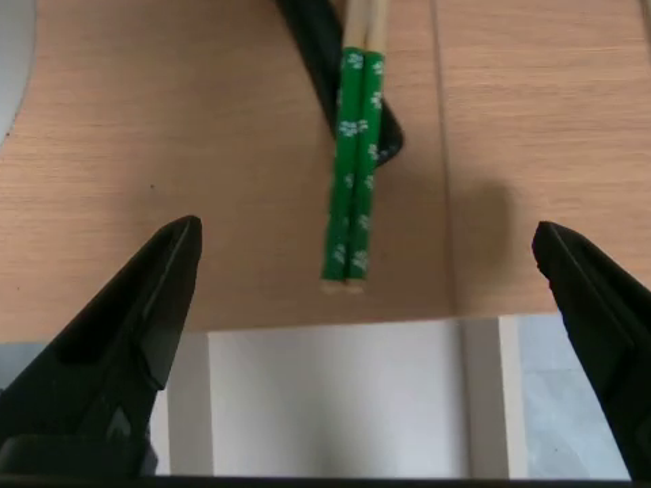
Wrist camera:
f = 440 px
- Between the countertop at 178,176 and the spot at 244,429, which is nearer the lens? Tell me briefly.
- The countertop at 178,176 is nearer.
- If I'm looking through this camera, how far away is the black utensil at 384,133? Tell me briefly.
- Around 6.3in.
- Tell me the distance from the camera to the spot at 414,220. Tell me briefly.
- About 6.3in from the camera.
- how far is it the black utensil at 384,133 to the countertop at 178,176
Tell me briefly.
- 3.0in
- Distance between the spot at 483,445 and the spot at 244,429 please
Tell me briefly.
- It's about 11.0in.
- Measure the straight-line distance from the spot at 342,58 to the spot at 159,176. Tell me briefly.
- It's about 3.1in.
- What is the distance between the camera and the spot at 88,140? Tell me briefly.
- The spot at 88,140 sits about 6.6in away.
